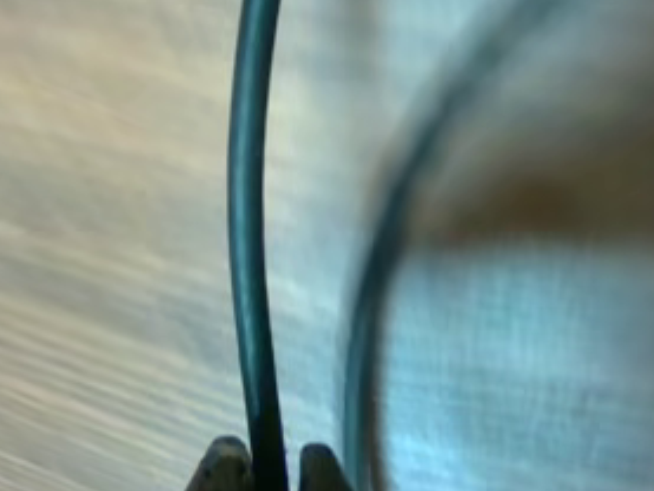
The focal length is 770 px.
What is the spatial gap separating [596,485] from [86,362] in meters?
0.09

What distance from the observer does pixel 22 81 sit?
118 mm

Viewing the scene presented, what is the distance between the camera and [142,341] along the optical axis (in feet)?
0.44

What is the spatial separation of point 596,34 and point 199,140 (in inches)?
2.20

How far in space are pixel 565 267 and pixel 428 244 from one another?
18 millimetres

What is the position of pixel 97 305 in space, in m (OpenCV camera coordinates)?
(-0.041, 0.011, 0.135)

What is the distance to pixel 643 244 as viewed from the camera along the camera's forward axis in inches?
3.80

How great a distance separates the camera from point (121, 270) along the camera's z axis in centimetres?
12.9

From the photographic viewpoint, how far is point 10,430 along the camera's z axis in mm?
161

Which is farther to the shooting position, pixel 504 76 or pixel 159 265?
pixel 159 265

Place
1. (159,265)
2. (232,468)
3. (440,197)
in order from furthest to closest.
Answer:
(159,265)
(440,197)
(232,468)

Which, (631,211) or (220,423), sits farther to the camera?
(220,423)

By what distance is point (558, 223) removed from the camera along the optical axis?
0.325 feet

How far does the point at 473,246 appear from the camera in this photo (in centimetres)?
10.5

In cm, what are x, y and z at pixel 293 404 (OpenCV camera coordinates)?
(-0.6, 2.6, 12.9)

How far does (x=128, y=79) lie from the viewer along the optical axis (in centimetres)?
11.1

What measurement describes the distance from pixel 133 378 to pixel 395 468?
0.05m

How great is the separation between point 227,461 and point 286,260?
3.8cm

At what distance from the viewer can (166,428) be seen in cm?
14.3

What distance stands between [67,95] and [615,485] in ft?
0.33

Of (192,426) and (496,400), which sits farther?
(192,426)

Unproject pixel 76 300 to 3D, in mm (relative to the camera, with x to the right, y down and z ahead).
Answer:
(-45, 10, 137)

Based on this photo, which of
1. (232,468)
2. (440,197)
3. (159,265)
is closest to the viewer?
(232,468)
